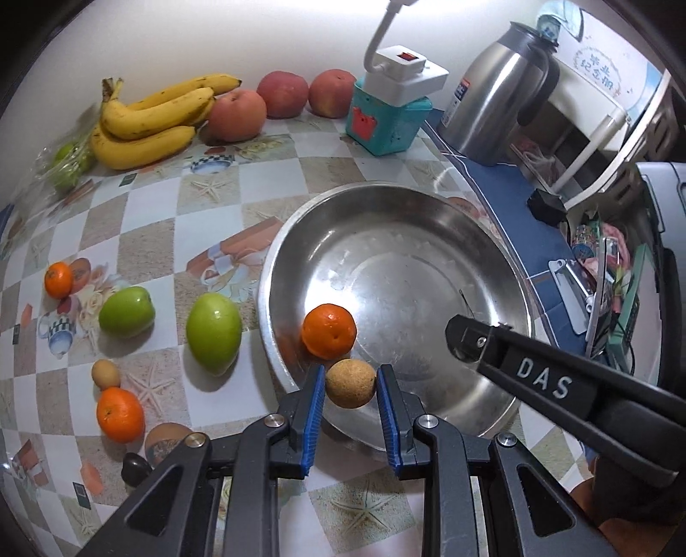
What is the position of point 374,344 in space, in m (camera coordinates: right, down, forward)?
(0.021, 0.033, 0.201)

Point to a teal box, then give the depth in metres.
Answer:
[386, 120], 0.245 metres

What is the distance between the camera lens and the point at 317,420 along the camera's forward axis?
0.087 meters

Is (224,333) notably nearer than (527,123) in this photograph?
Yes

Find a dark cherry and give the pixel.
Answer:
(134, 468)

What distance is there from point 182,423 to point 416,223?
10.65 inches

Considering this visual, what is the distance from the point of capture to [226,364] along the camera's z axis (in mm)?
155

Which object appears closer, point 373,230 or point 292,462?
point 292,462

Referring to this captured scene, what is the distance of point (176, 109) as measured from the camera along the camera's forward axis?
195 mm

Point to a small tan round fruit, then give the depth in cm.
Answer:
(350, 382), 11.8 cm

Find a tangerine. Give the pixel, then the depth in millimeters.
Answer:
(329, 330), 166 millimeters

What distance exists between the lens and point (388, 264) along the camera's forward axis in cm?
23.2

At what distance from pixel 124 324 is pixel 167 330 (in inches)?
1.48

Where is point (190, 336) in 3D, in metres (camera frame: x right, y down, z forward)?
(-0.100, 0.022, 0.146)

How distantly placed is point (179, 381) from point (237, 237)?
129mm

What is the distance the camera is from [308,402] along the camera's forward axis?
0.288 ft

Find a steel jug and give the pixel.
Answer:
(500, 93)

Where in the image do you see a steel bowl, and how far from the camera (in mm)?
[429, 215], 246 mm

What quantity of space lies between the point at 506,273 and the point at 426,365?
0.126 m

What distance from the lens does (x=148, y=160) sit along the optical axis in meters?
0.217

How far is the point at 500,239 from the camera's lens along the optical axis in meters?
0.283

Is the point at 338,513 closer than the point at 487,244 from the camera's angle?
Yes

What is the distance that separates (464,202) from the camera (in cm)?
29.5
